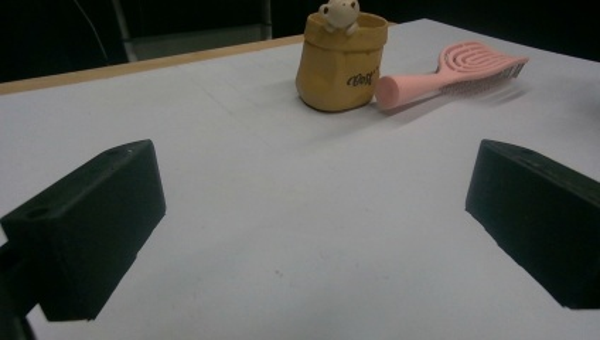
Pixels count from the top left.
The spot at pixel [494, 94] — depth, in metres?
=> 0.359 metres
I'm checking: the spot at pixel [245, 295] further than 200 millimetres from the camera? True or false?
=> false
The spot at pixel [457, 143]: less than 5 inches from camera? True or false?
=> false
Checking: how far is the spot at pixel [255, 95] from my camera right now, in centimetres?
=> 33.0 centimetres
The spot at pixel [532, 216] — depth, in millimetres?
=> 71 millimetres
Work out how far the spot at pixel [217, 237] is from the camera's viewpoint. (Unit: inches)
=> 7.0 inches
